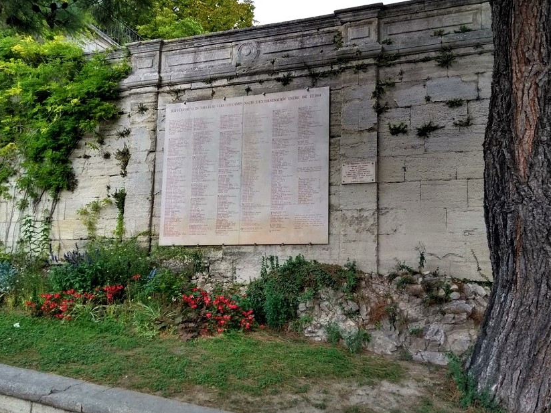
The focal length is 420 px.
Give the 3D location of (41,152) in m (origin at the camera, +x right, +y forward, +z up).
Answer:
(-4.10, 7.33, 0.95)

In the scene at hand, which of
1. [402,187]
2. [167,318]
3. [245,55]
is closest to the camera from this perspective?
[167,318]

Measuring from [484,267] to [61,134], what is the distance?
6862mm

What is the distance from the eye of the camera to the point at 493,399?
114 inches

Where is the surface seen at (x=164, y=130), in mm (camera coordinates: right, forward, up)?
(-1788, 6720, 1227)

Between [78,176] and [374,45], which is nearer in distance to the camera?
[374,45]

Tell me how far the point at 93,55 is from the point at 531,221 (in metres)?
7.38

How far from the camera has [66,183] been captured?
7067 mm

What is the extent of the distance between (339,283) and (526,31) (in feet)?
10.4

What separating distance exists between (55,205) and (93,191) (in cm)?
77

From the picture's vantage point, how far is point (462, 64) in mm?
5440

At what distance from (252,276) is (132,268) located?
165 cm

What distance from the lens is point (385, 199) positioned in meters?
5.47

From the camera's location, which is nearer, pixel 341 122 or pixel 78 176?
pixel 341 122

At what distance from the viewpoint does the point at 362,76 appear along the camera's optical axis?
580 cm

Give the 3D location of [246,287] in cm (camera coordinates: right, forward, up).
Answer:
(-41, 581, -114)

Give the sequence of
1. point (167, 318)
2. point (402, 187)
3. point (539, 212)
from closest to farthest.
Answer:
point (539, 212)
point (167, 318)
point (402, 187)

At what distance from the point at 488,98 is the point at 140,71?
535 cm

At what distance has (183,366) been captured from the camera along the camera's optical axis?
3.51m

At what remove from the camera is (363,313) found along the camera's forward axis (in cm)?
470

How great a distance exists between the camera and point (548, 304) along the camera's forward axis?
9.14 ft

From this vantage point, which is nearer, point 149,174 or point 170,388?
point 170,388

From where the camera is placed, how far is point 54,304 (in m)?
4.88
